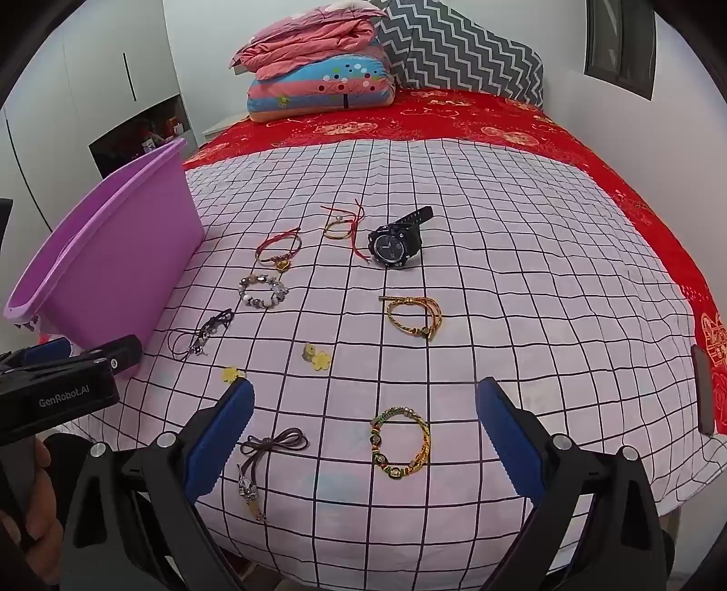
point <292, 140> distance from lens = 77cm
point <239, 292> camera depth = 35cm
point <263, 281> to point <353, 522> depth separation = 18cm
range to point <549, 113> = 123cm
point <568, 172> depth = 55cm
